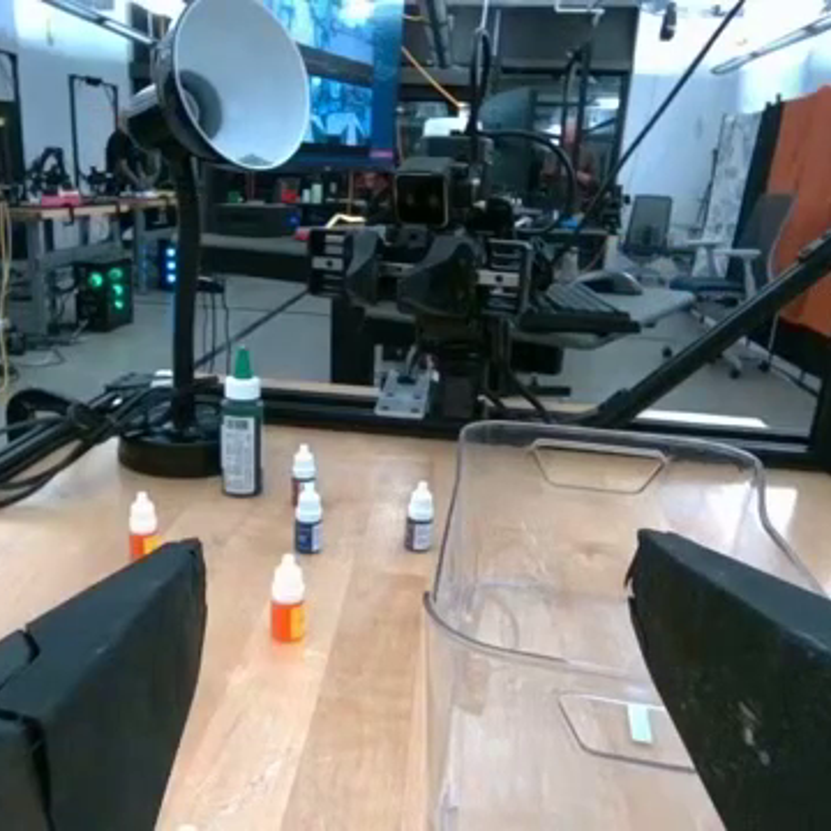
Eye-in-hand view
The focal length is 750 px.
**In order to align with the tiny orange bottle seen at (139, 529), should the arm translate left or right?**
left

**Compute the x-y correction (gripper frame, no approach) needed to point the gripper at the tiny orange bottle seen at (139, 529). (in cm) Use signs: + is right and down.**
-14.2, 17.1

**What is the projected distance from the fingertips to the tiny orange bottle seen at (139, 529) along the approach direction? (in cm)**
32.9

